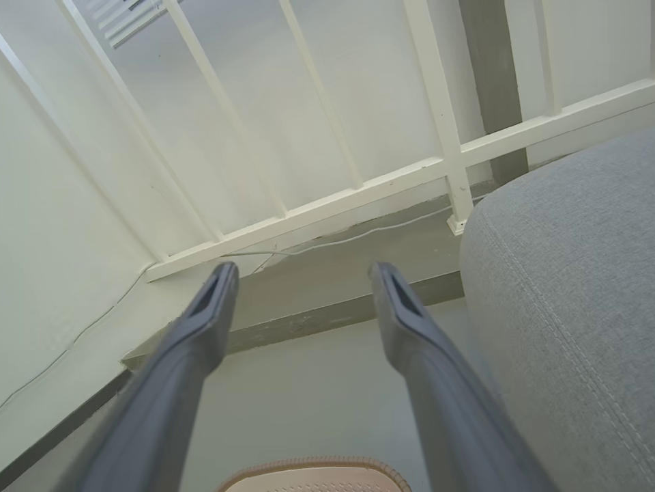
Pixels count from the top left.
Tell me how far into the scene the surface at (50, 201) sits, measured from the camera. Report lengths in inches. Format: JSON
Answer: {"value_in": 29.2}
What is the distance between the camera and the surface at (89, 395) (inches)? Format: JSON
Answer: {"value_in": 34.3}
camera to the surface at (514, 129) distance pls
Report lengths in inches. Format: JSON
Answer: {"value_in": 27.3}
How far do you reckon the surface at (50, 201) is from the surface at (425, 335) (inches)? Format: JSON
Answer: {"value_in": 38.2}
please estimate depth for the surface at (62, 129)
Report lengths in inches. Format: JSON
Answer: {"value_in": 28.2}
